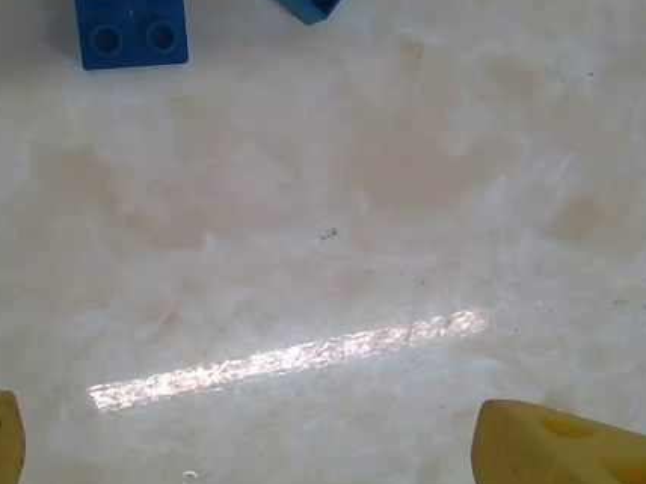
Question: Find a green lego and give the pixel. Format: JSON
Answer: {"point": null}

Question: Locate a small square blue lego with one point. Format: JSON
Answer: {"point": [129, 12]}

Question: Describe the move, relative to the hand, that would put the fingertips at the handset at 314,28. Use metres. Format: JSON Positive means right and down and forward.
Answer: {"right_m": null, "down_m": null, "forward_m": null}

